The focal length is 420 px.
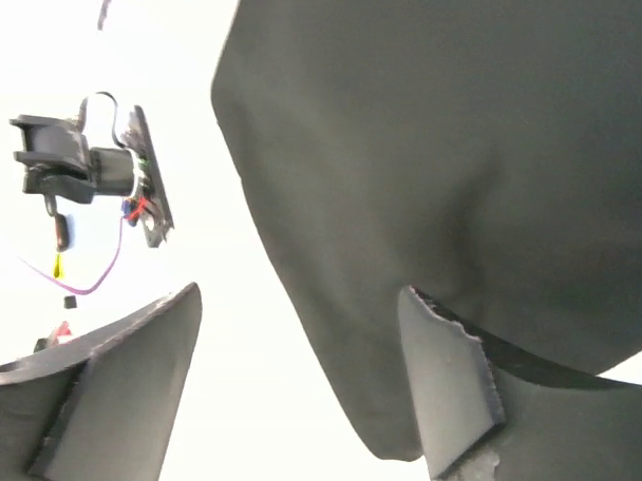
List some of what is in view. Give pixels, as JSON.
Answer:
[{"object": "trousers", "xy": [454, 148]}]

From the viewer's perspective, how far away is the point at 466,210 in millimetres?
210

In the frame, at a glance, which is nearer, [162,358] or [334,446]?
[162,358]

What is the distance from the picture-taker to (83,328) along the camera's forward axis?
861 mm

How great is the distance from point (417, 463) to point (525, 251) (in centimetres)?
15.1

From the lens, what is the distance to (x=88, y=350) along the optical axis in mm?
84

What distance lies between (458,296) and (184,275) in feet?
1.188

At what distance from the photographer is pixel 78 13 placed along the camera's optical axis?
65.5cm

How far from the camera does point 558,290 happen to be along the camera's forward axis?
190mm

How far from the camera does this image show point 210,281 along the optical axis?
1.462 ft

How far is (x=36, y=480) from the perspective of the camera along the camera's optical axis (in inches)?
2.52

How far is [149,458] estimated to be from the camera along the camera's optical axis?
0.102 meters

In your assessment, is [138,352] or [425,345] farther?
[425,345]

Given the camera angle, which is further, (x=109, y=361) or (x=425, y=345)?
(x=425, y=345)

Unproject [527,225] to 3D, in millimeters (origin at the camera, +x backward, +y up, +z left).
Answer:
(-192, 7, -96)

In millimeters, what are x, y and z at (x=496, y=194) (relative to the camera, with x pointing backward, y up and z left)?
(-200, 22, -85)

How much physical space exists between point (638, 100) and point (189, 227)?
16.59 inches

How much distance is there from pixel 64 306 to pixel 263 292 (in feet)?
2.546
